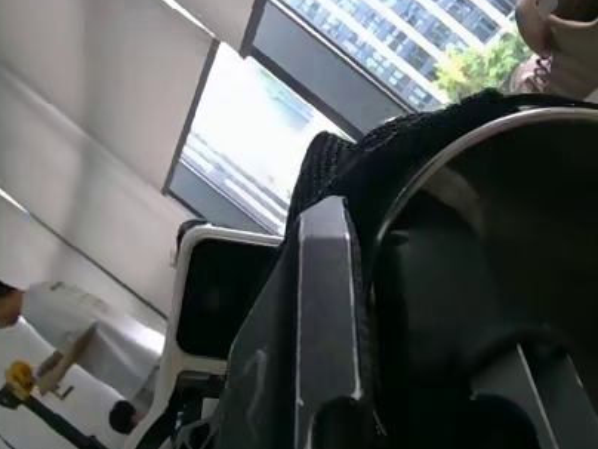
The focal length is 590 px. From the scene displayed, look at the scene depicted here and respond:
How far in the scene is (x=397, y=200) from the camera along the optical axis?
0.085 meters

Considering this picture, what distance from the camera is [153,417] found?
0.211 m

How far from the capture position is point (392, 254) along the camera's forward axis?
0.250ft

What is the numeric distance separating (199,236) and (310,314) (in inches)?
6.14

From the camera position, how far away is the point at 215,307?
0.214 meters

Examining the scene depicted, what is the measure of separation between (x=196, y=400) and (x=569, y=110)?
15.7cm

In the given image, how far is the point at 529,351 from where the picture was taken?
6.3 cm

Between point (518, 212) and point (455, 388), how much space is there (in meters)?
0.062

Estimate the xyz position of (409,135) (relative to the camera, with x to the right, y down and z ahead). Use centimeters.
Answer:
(1.8, -1.5, 9.6)

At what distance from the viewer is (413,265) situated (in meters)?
0.073

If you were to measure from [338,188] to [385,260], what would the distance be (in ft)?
0.085

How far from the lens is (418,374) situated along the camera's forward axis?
0.067 meters

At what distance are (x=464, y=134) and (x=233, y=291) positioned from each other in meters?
0.137

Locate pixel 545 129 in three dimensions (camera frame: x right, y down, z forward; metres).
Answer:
(0.042, -0.016, 0.099)

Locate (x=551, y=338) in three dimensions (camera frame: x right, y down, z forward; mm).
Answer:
(27, 12, 64)

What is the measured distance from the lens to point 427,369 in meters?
0.066

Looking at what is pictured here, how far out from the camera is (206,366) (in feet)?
0.685

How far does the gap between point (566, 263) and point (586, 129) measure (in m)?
0.031
